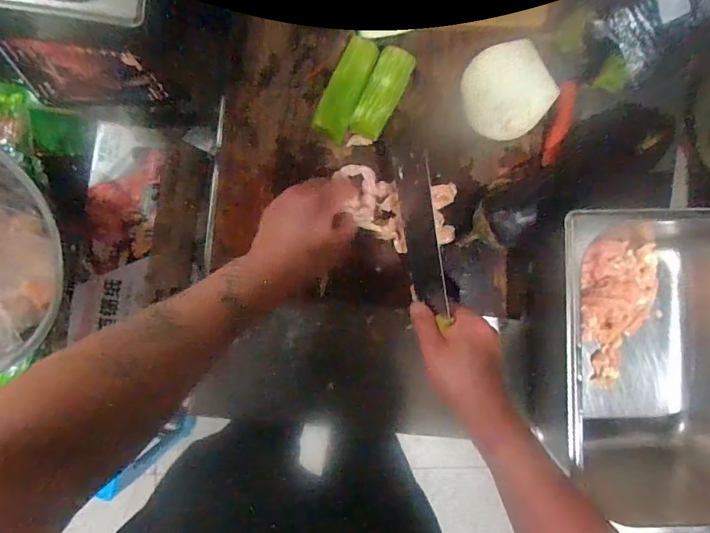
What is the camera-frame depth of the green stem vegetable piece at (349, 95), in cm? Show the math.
Opposite edges: (364, 38), (325, 135)
True span parallel to the image plane ≈ 11.9 cm
Span in the image = √((364 − 325)² + (135 − 38)²) = 105 px
Focal length ≈ 420 px
Depth = focal length × true span / span in the image = 420 × 11.9 / 105 = 47.6 cm
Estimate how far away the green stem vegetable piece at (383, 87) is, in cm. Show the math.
Opposite edges: (403, 49), (362, 137)
True span parallel to the image plane ≈ 11.3 cm
Span in the image = √((403 − 362)² + (137 − 49)²) = 97 px
Depth = focal length × true span / span in the image = 420 × 11.3 / 97 = 48.9 cm
